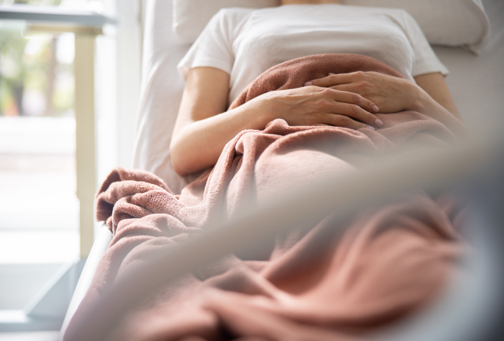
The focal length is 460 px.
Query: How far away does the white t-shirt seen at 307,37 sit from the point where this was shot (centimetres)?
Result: 79.3 cm
